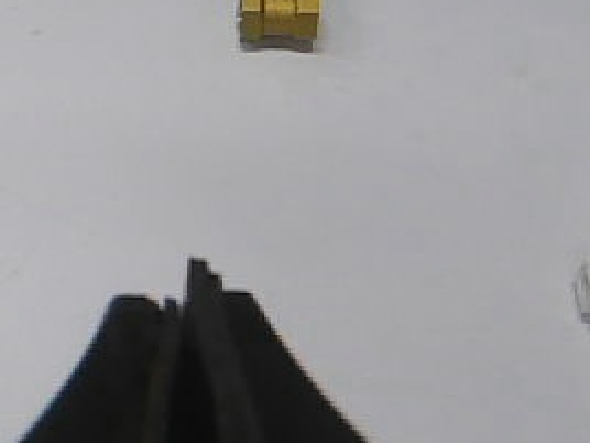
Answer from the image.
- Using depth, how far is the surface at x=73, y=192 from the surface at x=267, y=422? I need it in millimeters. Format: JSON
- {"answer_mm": 335}
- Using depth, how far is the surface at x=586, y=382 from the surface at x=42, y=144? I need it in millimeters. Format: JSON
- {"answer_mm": 220}
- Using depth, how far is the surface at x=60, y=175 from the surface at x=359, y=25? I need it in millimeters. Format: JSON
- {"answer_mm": 154}
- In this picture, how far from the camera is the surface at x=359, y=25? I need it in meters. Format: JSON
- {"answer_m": 0.484}
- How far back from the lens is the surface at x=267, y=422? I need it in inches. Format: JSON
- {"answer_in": 3.6}
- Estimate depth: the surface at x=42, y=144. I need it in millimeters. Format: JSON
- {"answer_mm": 427}
